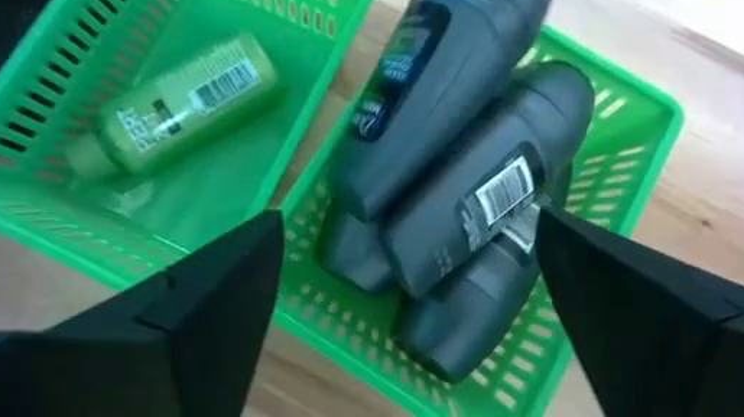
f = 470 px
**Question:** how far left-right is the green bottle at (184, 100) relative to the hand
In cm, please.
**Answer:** It's 9.5 cm to the left.

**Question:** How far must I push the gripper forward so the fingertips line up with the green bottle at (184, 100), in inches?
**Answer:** Looks like 4.2 in.

